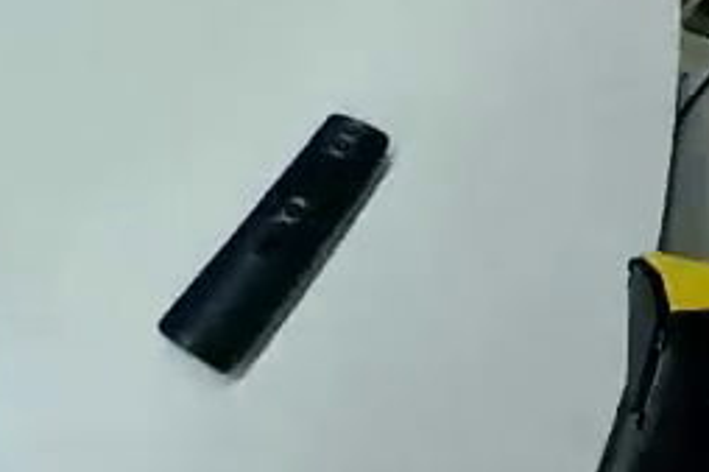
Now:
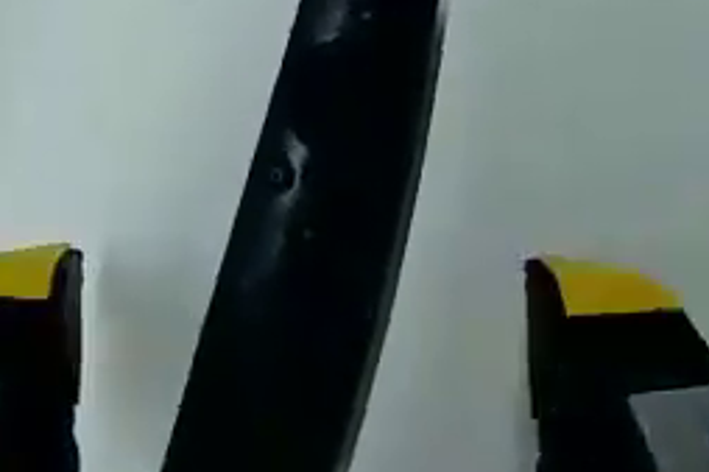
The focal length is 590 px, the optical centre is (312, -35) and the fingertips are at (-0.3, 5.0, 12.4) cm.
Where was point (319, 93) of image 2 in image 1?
[301, 184]
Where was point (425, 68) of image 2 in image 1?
[365, 186]
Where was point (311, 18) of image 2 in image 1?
[312, 138]
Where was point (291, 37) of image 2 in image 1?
[299, 146]
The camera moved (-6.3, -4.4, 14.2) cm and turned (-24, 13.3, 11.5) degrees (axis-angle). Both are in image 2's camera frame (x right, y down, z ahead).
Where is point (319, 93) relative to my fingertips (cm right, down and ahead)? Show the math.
Match in image 1: (301, 184)
Lens distortion: too large to triangulate
Estimated depth ≈ 14.9 cm
Right of the camera = (x − centre x) × depth ÷ focal length = (319 − 312) × 14.9 ÷ 590 = 0.2 cm
Down from the camera = (y − centre y) × depth ÷ focal length = (93 − (-35)) × 14.9 ÷ 590 = 3.2 cm
Offset = (right, down, depth) − fingertips = (0.2, 3.2, 14.9) − (-0.3, 5.0, 12.4) = (0.5, -1.8, 2.5) cm
Between the fingers? no
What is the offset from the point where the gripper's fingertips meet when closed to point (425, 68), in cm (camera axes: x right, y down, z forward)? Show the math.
Match in image 1: (365, 186)
Lens distortion: small
Without the rotation = (365, 186) rotated by (24, -13.3, -11.5) degrees = (244, -71)
Parallax in x = 244 − 425 = -181 px
Pixels from centre = 244 − 312 = -68 px
Depth = (focal length × move right − pixels from centre × move ahead) ÷ parallax = (590 × (-6.3) − (-68) × 14.2) ÷ (-181) = (-3717 − (-965.6)) ÷ (-181) = -2751.4 ÷ (-181) = 15.2 cm
Right of the camera = (x − centre x) × depth ÷ focal length = (425 − 312) × 15.2 ÷ 590 = 2.9 cm
Down from the camera = (y − centre y) × depth ÷ focal length = (68 − (-35)) × 15.2 ÷ 590 = 2.7 cm
Offset = (right, down, depth) − fingertips = (2.9, 2.7, 15.2) − (-0.3, 5.0, 12.4) = (3.2, -2.3, 2.8) cm
Between the fingers? no
